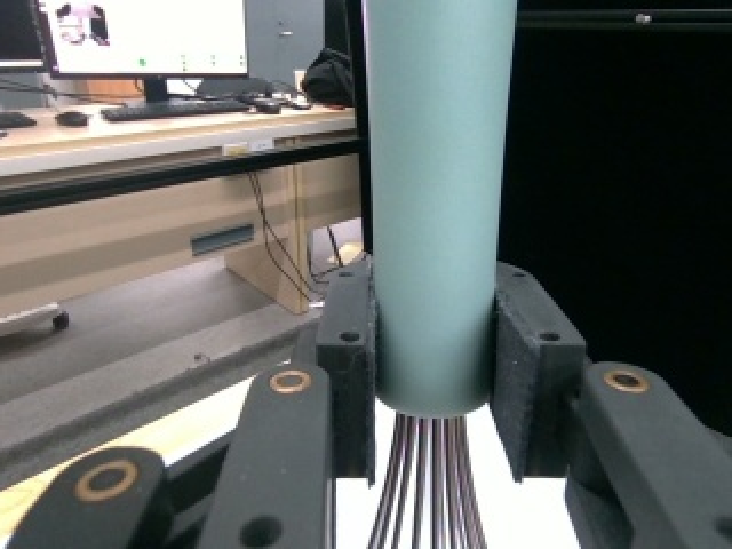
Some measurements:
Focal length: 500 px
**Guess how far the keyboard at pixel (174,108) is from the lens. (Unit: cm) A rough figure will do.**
153cm

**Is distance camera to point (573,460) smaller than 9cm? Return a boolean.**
true

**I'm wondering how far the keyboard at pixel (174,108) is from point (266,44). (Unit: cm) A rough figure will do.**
284cm

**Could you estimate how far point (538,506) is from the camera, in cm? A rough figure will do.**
42cm

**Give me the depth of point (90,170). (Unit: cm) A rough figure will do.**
120cm

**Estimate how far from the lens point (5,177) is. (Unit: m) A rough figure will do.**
1.10m

